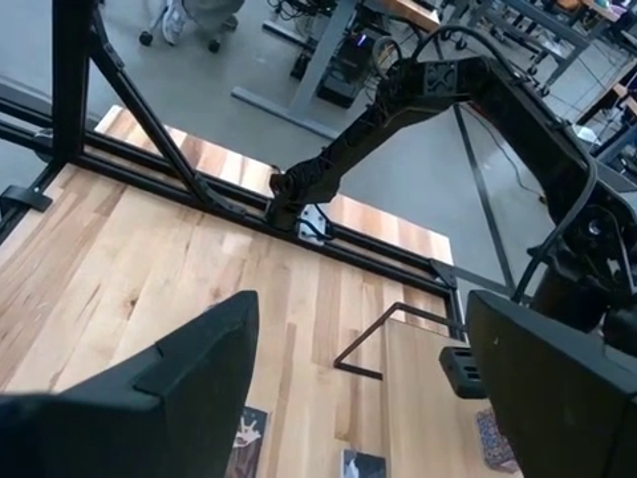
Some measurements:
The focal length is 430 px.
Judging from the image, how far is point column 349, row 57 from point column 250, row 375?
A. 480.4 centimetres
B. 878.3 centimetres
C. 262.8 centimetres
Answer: C. 262.8 centimetres
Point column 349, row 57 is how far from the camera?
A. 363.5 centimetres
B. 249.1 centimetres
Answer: B. 249.1 centimetres
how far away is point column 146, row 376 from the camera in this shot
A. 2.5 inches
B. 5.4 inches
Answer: A. 2.5 inches
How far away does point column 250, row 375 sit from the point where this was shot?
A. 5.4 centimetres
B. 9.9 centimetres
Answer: B. 9.9 centimetres
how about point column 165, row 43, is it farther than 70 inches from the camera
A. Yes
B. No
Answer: A. Yes
